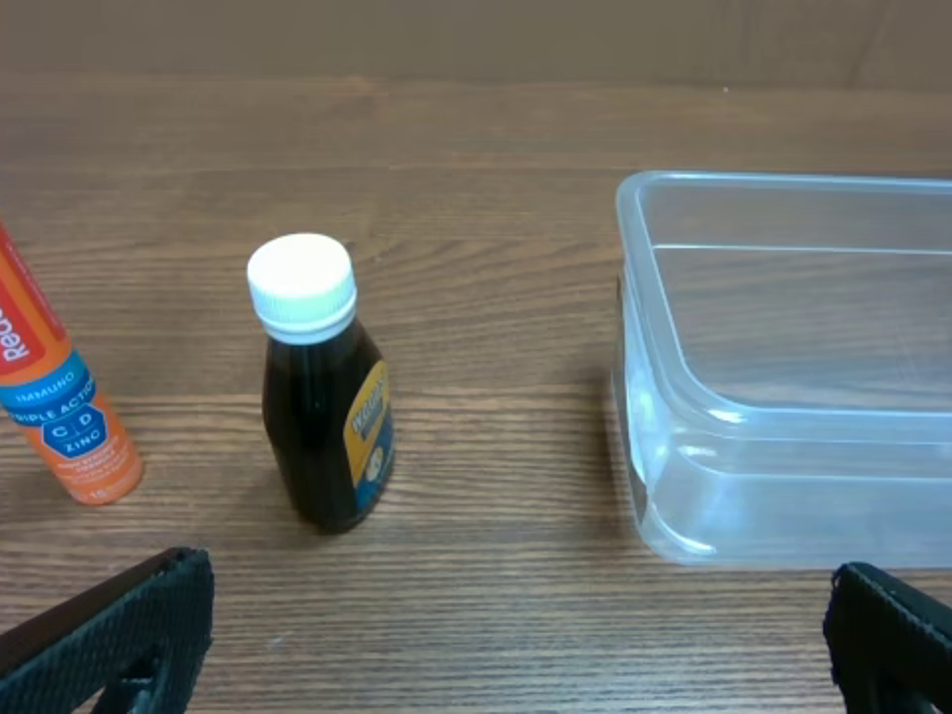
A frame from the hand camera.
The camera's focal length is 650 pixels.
Measured against the claw, the white cap at (298, 266) lies left.
The container at (843, 429) lies to the gripper's right.
The fingertips would come level with the container at (843, 429) after a forward move of 76mm.
Along the camera's viewing axis, the white cap at (298, 266) is 185mm out.
